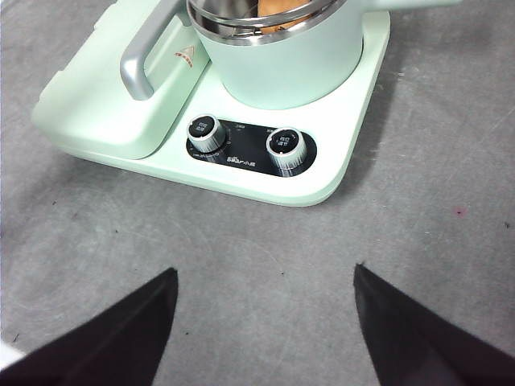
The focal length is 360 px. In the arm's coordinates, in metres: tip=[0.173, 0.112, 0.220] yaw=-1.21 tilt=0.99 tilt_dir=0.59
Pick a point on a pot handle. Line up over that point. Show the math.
Pot handle: pixel (138, 86)
Where the gripper would land: (346, 366)
Offset right in the picture ≈ -0.157 m
Offset up in the picture ≈ 0.237 m
Picture right, in the arm's axes = (cos(yaw), sin(yaw)) = (cos(-1.21), sin(-1.21)) = (0.353, -0.936)
Picture up, in the arm's axes = (-sin(yaw), cos(yaw)) = (0.936, 0.353)
Move = offset right · picture right + offset up · picture up = -0.157 · (0.353, -0.936) + 0.237 · (0.936, 0.353) = (0.166, 0.231) m
New position = tip + move = (0.173, 0.112) + (0.166, 0.231) = (0.339, 0.343) m
Length of the move = √(0.166² + 0.231²) = 0.284 m
Already lined up (within 0.02 m)? 0.284 ≥ 0.02, so no
